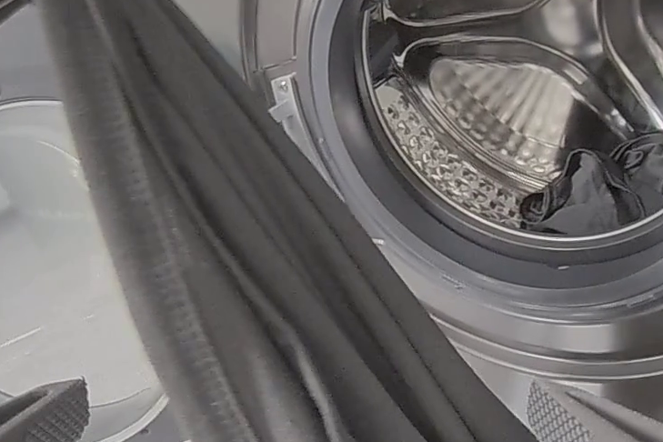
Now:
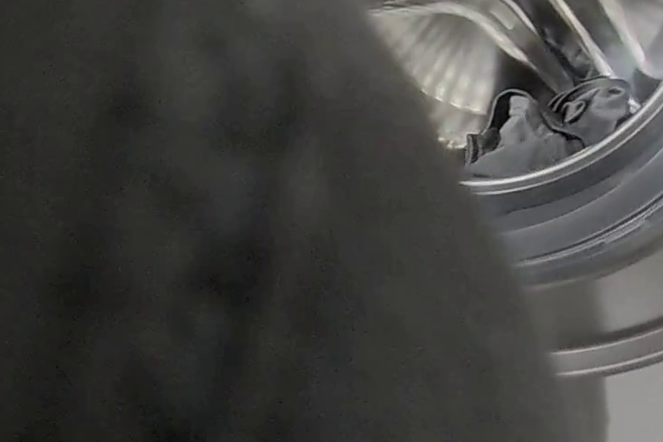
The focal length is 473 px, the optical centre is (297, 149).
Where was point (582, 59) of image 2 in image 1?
[641, 113]
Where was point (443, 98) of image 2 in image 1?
[523, 134]
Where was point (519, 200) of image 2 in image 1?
[574, 256]
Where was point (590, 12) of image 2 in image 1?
[650, 74]
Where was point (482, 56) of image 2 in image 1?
[559, 99]
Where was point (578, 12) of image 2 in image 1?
[639, 75]
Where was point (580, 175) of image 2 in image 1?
[614, 248]
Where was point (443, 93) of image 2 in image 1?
[524, 129]
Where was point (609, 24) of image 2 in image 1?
out of view
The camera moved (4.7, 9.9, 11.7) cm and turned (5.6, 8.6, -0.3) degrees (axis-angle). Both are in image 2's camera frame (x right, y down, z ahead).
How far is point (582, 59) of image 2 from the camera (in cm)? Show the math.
In image 1: (641, 113)
Lens distortion: too large to triangulate
Estimated depth ~ 41.3 cm
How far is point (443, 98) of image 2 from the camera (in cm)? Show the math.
In image 1: (523, 134)
Lens distortion: too large to triangulate
Estimated depth ~ 51.9 cm
